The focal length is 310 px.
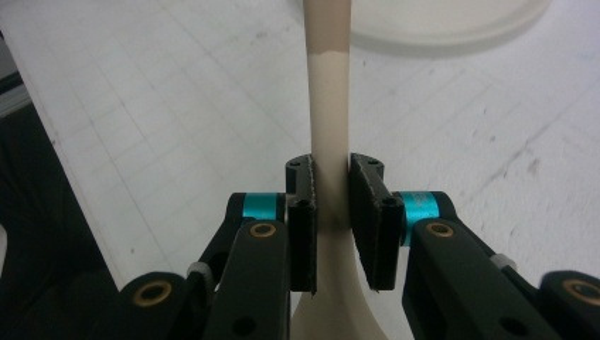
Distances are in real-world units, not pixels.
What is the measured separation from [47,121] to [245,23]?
0.525ft

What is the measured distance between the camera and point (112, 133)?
7.97 inches

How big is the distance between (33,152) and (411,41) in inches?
14.73

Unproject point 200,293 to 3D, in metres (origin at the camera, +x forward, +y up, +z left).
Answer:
(0.060, -0.024, 0.020)

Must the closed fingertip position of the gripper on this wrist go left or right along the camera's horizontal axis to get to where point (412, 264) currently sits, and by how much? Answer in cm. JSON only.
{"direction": "right", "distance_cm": 1.7}

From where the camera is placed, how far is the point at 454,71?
0.664 ft

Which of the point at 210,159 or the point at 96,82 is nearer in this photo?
the point at 210,159

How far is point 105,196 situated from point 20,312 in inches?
5.66

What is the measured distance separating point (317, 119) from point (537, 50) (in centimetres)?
20.1

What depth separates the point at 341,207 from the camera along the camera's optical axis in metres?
0.097

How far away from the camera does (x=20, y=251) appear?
26.2 centimetres

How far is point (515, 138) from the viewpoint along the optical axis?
0.175 m

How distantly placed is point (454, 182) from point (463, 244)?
0.114 metres

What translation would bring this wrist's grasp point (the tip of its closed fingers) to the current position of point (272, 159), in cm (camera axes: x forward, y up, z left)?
(7.0, 1.3, 2.5)

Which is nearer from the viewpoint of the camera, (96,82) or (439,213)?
(439,213)

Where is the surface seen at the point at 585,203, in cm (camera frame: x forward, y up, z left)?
(15.5, -1.7, -14.4)

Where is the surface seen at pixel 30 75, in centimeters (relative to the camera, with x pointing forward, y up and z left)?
(23.7, 7.3, 20.9)

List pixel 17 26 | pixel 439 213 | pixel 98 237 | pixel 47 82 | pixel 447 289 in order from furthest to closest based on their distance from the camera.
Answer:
pixel 17 26, pixel 47 82, pixel 98 237, pixel 439 213, pixel 447 289

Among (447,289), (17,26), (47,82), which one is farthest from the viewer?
(17,26)

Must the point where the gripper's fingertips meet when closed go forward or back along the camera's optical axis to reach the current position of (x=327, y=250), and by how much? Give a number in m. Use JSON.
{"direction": "back", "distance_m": 0.018}

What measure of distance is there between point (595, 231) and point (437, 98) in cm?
10.4

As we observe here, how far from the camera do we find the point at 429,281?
0.200 ft

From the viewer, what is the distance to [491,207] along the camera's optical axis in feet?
0.517

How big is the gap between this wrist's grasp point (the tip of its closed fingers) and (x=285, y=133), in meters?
0.085

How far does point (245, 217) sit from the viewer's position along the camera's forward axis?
8.1 cm

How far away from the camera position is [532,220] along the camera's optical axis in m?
0.153

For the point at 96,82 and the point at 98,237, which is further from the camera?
the point at 96,82
